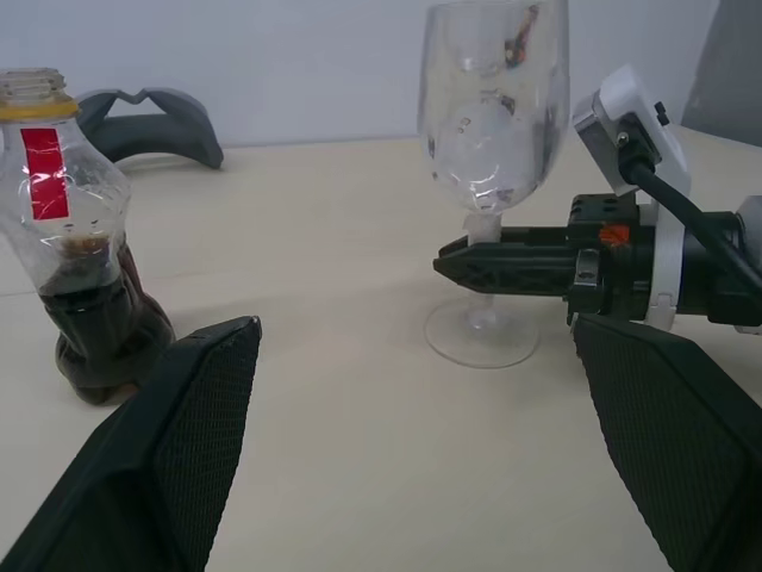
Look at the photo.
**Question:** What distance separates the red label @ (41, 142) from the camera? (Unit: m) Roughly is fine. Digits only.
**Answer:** 0.19

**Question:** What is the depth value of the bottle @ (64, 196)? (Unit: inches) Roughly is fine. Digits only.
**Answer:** 8

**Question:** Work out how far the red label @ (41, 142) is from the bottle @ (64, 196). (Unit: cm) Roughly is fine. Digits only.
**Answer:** 2

